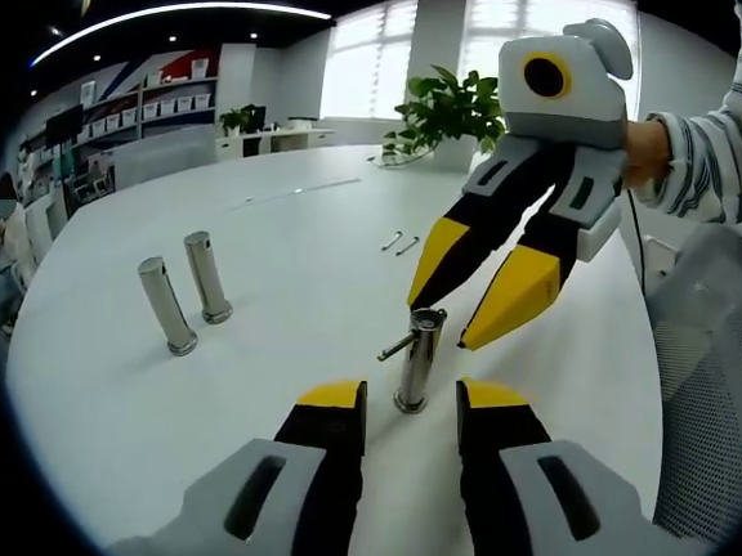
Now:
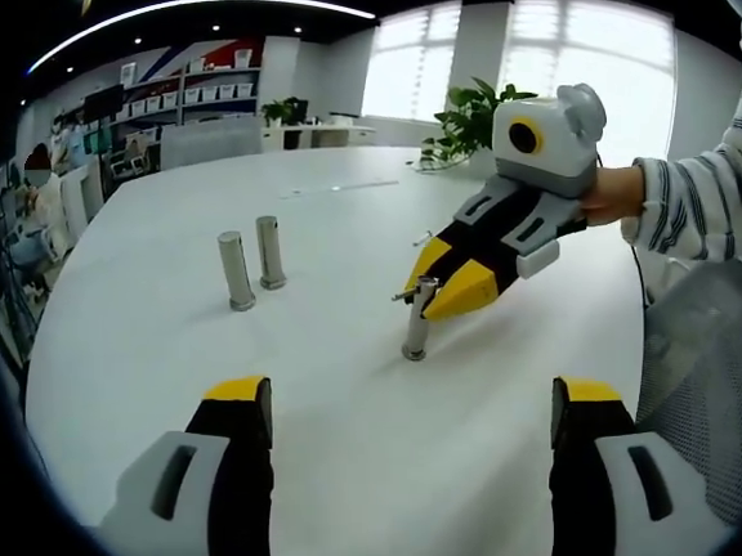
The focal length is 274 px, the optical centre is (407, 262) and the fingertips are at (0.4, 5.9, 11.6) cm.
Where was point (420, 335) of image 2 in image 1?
[409, 379]
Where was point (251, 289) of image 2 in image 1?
[189, 325]
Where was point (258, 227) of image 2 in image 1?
[187, 248]
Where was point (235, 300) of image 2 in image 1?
[171, 342]
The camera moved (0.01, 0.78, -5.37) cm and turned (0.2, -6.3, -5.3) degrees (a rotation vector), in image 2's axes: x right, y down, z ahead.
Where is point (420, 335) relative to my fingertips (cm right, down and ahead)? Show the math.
Match in image 1: (409, 379)
Lens distortion: too large to triangulate
Depth by eye ~ 17.9 cm
Right of the camera = (x - centre x) * depth / focal length = (420 - 407) * 17.9 / 274 = 0.8 cm
Down from the camera = (y - centre y) * depth / focal length = (335 - 262) * 17.9 / 274 = 4.8 cm
From the fingertips = (right, down, depth) - fingertips = (0.8, 4.8, 17.9) - (0.4, 5.9, 11.6) = (0.4, -1.1, 6.3) cm
Would the fingertips close on that exact spot? no
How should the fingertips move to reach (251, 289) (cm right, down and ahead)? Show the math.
Match in image 1: (189, 325)
Lens distortion: too large to triangulate
Depth by eye ~ 20.8 cm
Right of the camera ~ -13.5 cm
Down from the camera ~ 2.3 cm
From the fingertips = (right, down, depth) - fingertips = (-13.5, 2.3, 20.8) - (0.4, 5.9, 11.6) = (-13.9, -3.6, 9.2) cm
Would the fingertips close on that exact spot? no
